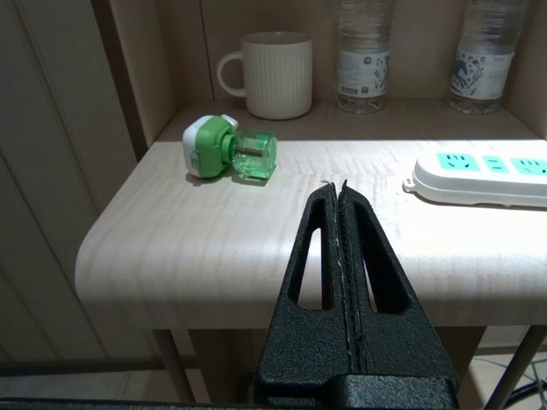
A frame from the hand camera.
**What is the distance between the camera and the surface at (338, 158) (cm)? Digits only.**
39.9

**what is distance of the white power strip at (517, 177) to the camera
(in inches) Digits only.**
11.6

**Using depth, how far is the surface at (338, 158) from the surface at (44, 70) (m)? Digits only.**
0.325

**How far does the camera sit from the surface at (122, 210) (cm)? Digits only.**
34.4

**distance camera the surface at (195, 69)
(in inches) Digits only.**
21.0

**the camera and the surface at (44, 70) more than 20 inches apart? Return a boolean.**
false

